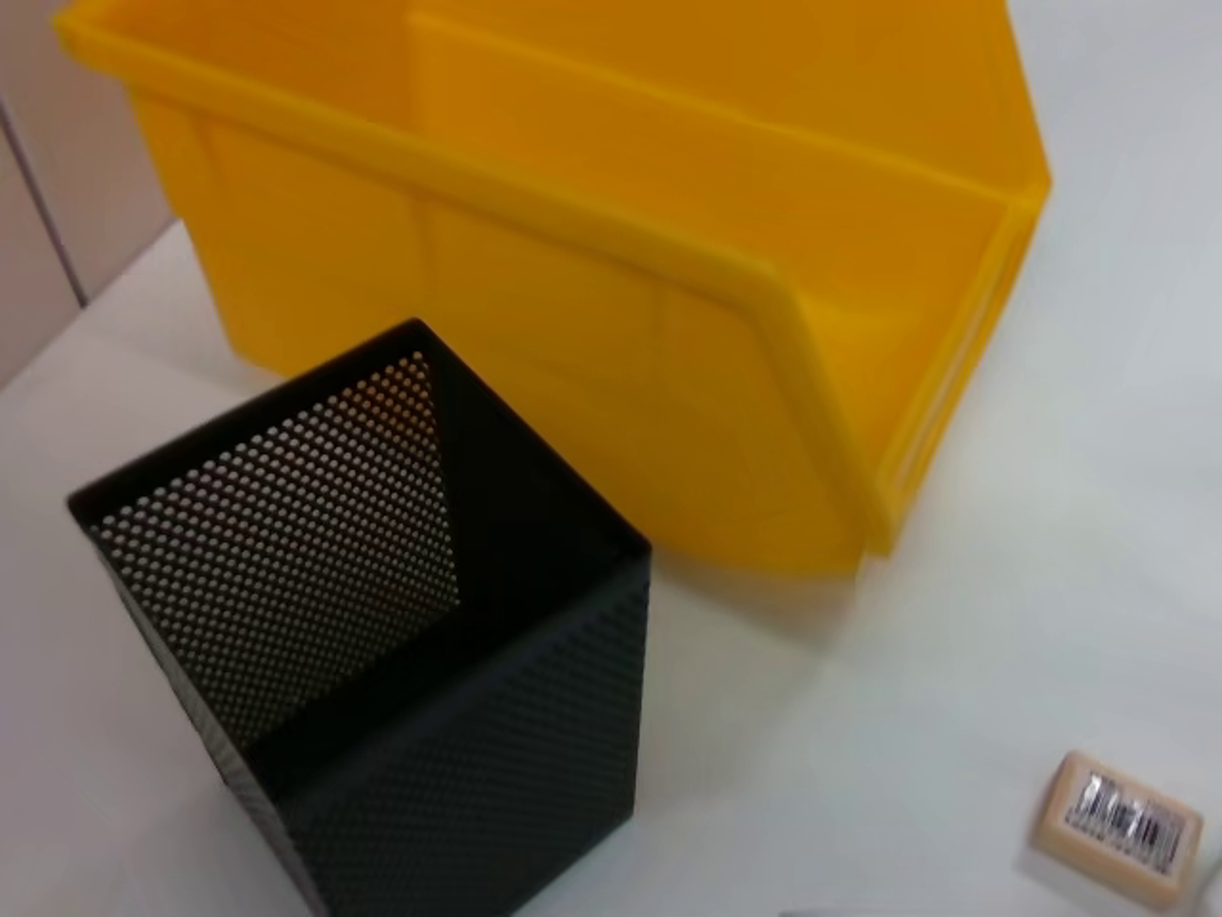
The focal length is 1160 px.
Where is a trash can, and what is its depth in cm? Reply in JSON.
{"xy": [571, 249], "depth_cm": 24.8}
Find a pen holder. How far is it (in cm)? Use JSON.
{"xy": [380, 631], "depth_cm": 28.4}
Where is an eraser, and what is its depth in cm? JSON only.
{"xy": [1116, 826], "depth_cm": 26.4}
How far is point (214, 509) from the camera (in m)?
0.221
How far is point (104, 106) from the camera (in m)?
0.364
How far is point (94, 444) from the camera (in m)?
0.348
